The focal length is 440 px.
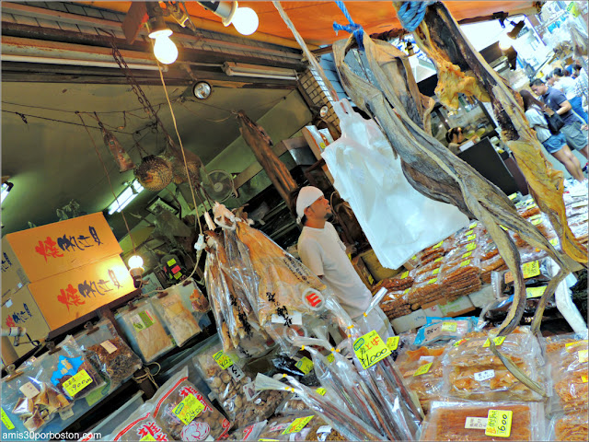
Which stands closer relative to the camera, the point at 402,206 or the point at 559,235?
the point at 559,235

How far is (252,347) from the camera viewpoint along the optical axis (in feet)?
10.8

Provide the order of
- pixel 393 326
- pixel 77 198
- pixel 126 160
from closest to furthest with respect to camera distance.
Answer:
pixel 126 160 < pixel 393 326 < pixel 77 198

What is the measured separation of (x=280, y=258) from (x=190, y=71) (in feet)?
6.64

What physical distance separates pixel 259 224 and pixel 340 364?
3.63 m

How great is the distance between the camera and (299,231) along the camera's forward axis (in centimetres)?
571

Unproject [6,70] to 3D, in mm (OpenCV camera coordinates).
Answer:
(-1659, -868, 2514)

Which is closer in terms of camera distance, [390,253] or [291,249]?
[390,253]

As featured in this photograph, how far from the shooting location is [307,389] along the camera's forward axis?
6.76 feet

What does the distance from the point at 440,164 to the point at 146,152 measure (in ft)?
17.4

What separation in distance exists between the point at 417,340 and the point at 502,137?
2.12 metres

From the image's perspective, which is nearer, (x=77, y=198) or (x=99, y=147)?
(x=99, y=147)

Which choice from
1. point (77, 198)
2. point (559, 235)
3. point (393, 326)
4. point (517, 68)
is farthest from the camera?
point (517, 68)

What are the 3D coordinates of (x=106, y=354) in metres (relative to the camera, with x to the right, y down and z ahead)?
(-1.24, 0.88, 2.87)

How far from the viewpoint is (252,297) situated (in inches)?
122

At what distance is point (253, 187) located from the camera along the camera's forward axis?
5977mm

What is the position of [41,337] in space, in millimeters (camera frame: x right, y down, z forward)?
(-1691, 779, 2918)

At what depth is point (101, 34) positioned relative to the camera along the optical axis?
3059mm

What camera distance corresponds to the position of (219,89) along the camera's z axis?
5570 millimetres

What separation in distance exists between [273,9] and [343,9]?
2722 millimetres

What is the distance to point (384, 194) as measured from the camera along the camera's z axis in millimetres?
1915

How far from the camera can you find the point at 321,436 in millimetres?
2303

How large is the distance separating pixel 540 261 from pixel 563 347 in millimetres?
903
